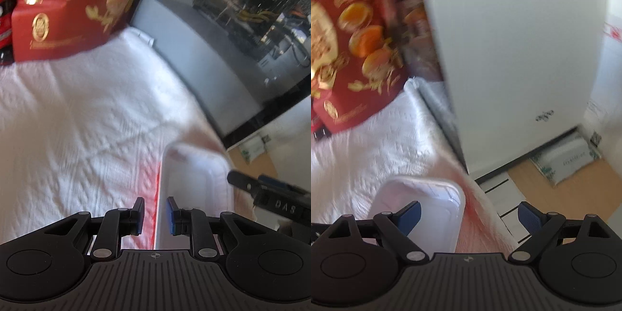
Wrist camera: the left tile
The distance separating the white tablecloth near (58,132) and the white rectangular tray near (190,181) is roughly 195 millimetres.
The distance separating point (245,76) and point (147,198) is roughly 205 millimetres.
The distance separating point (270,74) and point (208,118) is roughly 123 millimetres.
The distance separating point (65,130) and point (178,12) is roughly 273 millimetres.
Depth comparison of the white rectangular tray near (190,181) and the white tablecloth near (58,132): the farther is the white rectangular tray.
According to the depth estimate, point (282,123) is 332 millimetres from the camera.
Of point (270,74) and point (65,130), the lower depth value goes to point (270,74).
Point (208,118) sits 267 millimetres from the camera.
